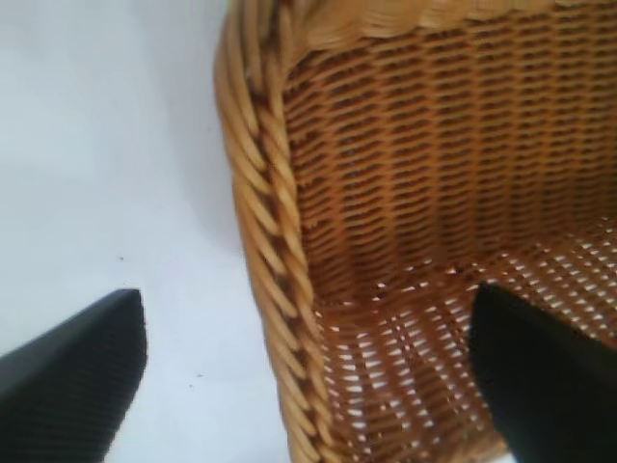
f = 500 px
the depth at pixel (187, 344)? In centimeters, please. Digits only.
23.8
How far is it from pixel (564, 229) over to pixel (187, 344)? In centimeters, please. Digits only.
21.2
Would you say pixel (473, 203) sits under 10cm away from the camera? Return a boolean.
false
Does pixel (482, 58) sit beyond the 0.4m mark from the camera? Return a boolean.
false
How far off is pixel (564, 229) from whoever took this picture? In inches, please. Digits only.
11.1
